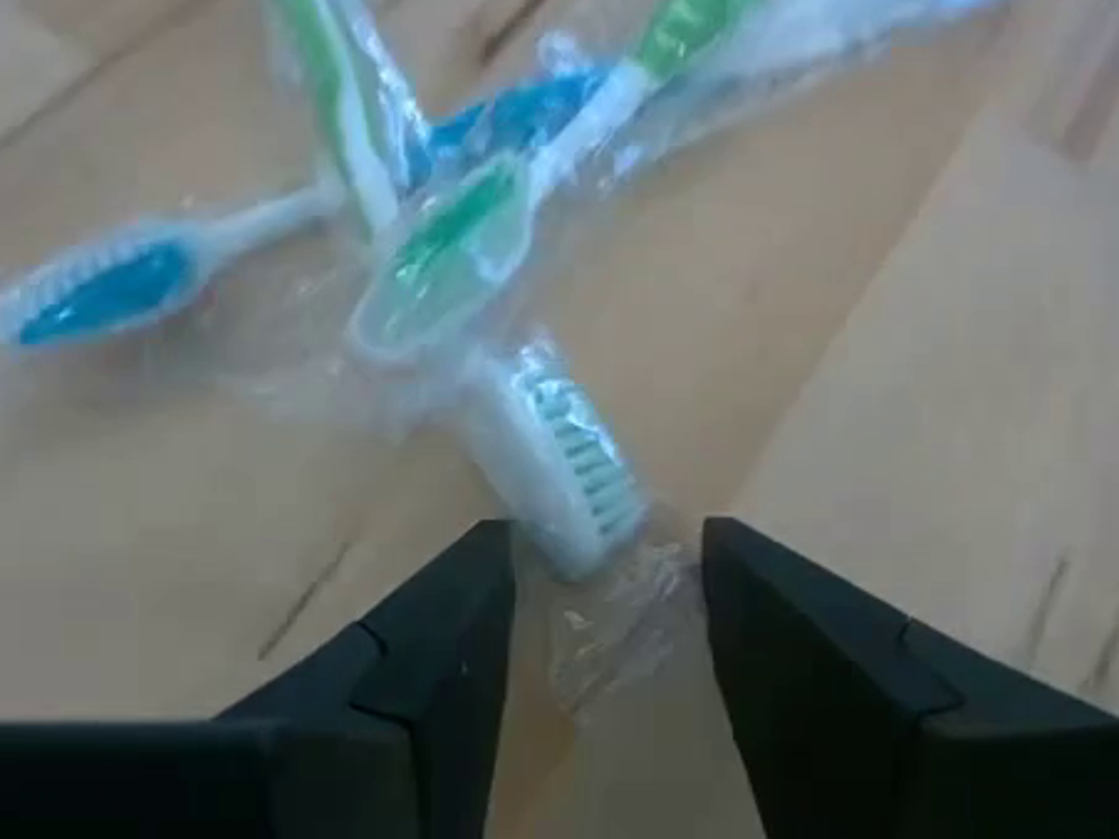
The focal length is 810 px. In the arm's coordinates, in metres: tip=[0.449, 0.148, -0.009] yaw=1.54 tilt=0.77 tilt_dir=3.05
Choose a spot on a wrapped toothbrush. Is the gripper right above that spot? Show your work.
Wrapped toothbrush: pixel (540, 444)
Spot straight below the gripper: (614, 540)
Gap right in the picture ≈ -0.009 m
Gap up in the picture ≈ 0.011 m
Picture right, in the arm's axes = (cos(yaw), sin(yaw)) = (cos(1.54), sin(1.54)) = (0.031, 1.000)
Picture up, in the arm's axes = (-sin(yaw), cos(yaw)) = (-1.000, 0.031)
Move = gap right × picture right + gap up × picture up = -0.009 × (0.031, 1.000) + 0.011 × (-1.000, 0.031) = (-0.011, -0.009) m
Goal = tip + move = (0.449, 0.148) + (-0.011, -0.009) = (0.438, 0.139) m
Distance to move = √((-0.011)² + (-0.009)²) = 0.014 m
Lined up (within 0.02 m)? 0.014 < 0.02, so yes
